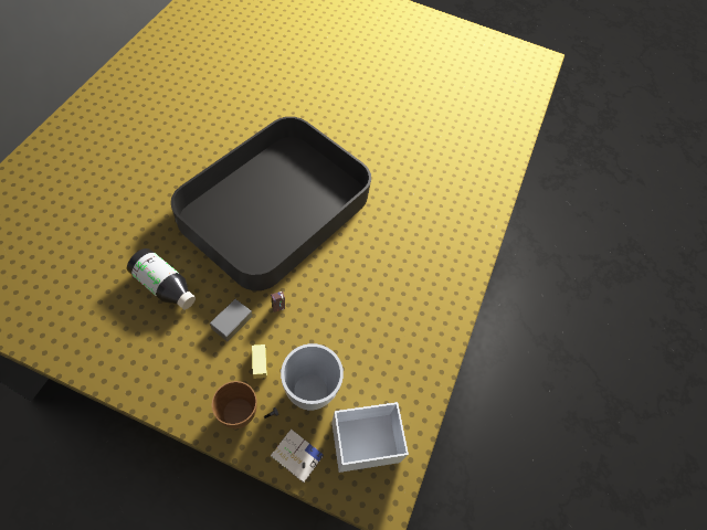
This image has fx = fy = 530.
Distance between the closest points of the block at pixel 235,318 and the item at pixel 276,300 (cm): 3.9 cm
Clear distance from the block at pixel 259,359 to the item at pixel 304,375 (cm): 4.0 cm
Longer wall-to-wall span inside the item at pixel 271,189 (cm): 34.5 cm
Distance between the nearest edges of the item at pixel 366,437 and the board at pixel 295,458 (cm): 2.1 cm
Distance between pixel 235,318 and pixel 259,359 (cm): 8.8 cm
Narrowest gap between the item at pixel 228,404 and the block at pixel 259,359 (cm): 3.3 cm
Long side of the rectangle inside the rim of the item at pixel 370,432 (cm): 9.8 cm
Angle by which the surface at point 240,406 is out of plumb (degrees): 90 degrees
